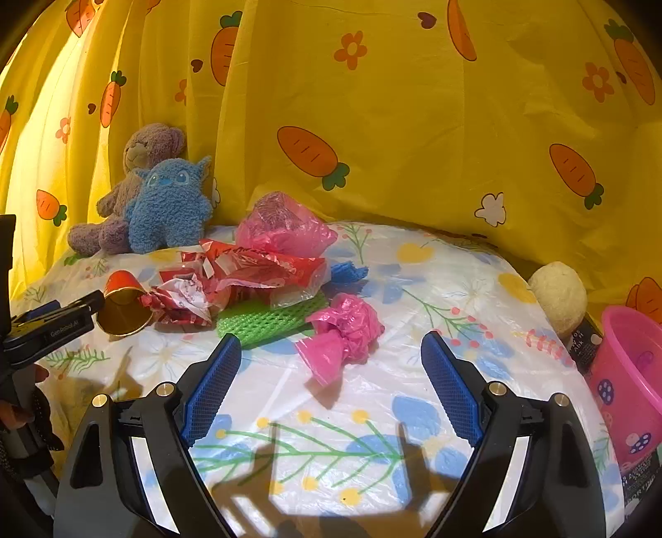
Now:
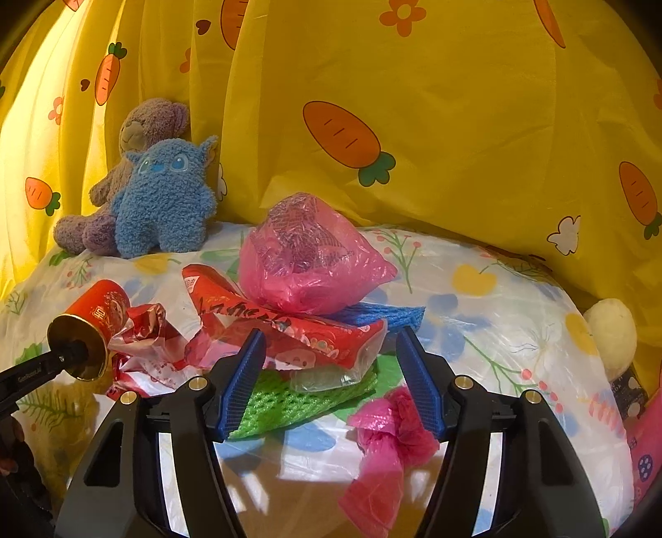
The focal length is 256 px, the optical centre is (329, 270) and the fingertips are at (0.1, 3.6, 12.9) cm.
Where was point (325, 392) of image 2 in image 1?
[293, 308]
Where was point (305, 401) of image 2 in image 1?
[279, 317]
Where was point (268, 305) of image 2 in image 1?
[256, 247]
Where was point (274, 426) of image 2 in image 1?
[259, 338]
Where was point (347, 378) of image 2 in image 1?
[304, 293]
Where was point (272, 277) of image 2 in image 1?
[259, 238]
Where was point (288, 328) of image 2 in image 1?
[267, 255]
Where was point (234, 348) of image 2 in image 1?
[234, 279]
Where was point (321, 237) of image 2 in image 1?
[287, 215]
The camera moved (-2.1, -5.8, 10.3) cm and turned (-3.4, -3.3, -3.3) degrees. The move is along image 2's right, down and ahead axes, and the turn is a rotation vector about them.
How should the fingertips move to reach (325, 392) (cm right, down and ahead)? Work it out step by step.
Match in image 1: (293, 308)
Lens distortion: too large to triangulate
Depth by eye ~ 16.1 cm
Right of the camera ~ -0.2 cm
Down from the camera ~ 8.3 cm
Offset = (right, down, depth) - fingertips = (-0.2, 8.3, 16.1) - (0.1, 3.6, 12.9) = (-0.3, 4.7, 3.2) cm
Is that point where the fingertips would close? no
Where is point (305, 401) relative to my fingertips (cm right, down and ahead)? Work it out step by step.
Match in image 1: (279, 317)
Lens distortion: too large to triangulate
Depth by eye ~ 15.7 cm
Right of the camera ~ -1.6 cm
Down from the camera ~ 8.8 cm
Offset = (right, down, depth) - fingertips = (-1.6, 8.8, 15.7) - (0.1, 3.6, 12.9) = (-1.7, 5.2, 2.8) cm
Is that point where the fingertips would close? no
